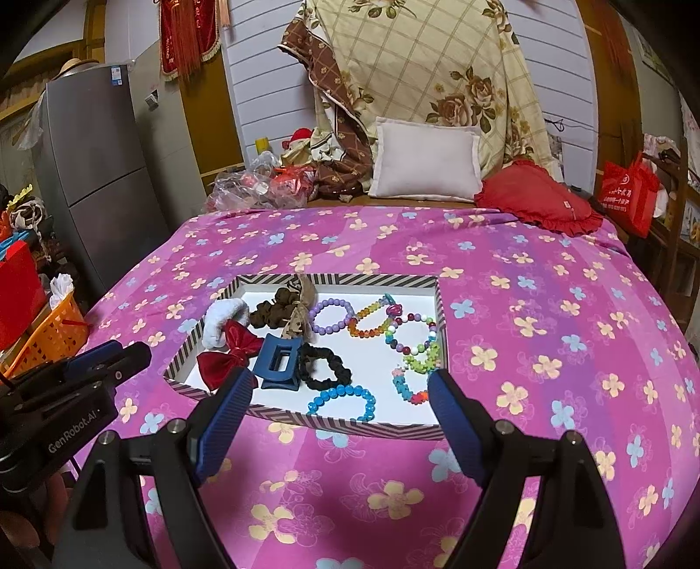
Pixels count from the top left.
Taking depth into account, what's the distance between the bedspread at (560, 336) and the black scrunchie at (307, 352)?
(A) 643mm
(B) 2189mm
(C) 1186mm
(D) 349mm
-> D
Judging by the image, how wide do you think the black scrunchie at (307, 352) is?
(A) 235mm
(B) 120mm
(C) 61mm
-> C
